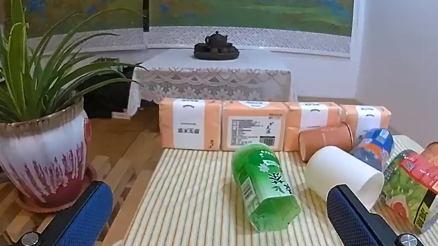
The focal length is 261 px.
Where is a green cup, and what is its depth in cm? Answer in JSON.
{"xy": [265, 186], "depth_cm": 28.4}
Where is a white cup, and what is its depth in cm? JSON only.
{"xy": [343, 178], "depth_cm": 28.9}
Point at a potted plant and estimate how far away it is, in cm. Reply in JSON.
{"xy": [41, 151], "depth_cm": 26.1}
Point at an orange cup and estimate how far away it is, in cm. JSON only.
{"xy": [326, 139], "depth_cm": 41.5}
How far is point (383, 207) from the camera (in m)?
0.309
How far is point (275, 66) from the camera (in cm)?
121.3
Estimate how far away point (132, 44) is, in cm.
179.1
